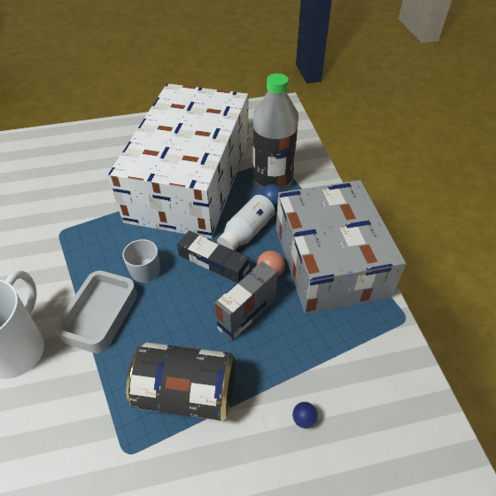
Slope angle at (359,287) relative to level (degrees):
90 degrees
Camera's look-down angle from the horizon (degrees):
50 degrees
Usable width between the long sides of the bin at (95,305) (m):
0.055 metres
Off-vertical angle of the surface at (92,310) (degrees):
90 degrees
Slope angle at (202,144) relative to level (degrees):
0 degrees
